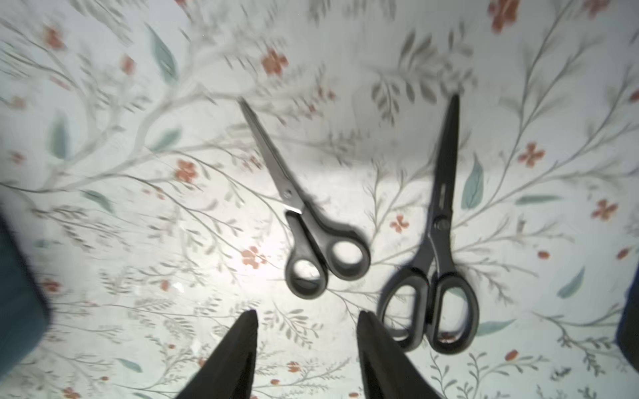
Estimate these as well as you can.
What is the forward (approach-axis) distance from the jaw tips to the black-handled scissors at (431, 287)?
0.051 meters

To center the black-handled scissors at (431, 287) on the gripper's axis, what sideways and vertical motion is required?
0.084 meters to the right / 0.035 meters down

